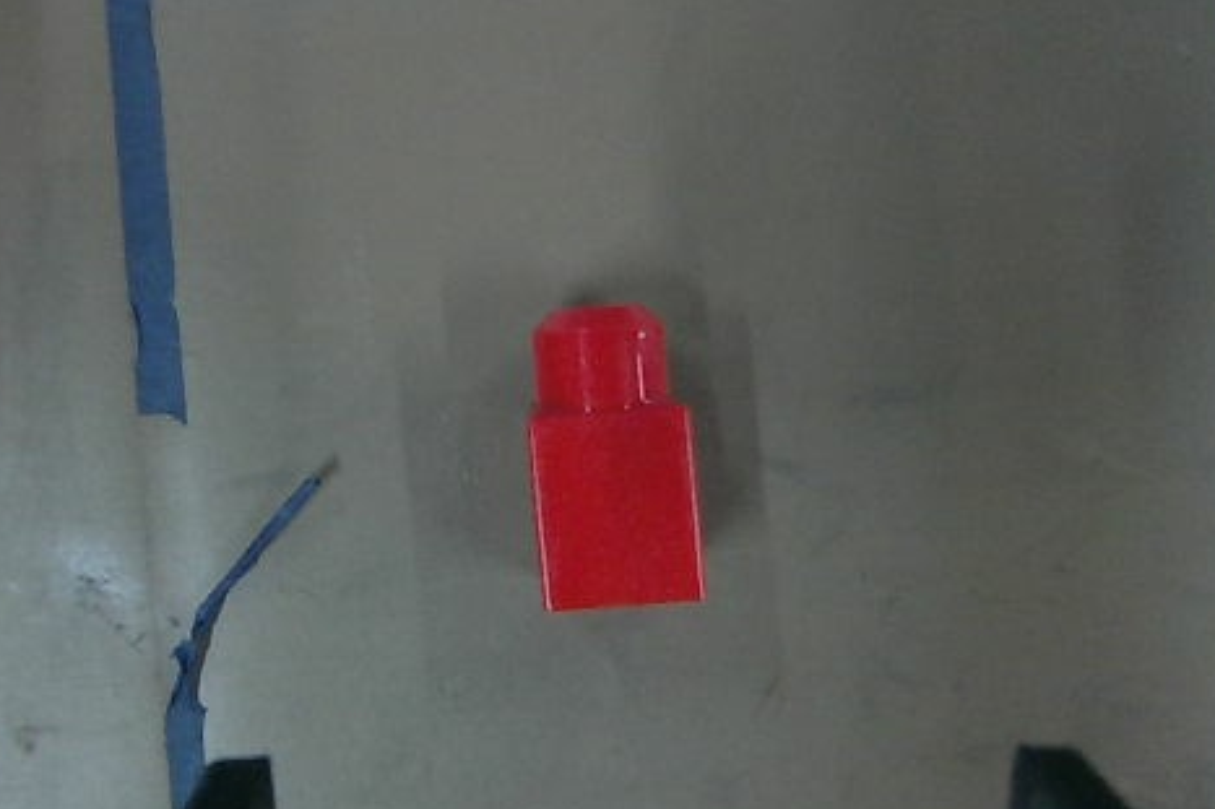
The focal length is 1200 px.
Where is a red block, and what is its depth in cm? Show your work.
Pixel: (612, 466)
Endpoints: (599, 306), (624, 605)
Size in pixels = sqrt((624 - 599)^2 + (605 - 306)^2) = 300 px
True size ≈ 5.8 cm
Depth = focal length * true size / size in pixels = 1200 * 5.8 / 300 = 23.2 cm
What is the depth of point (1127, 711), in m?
0.263
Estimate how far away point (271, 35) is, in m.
0.255
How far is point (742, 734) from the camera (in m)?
0.262
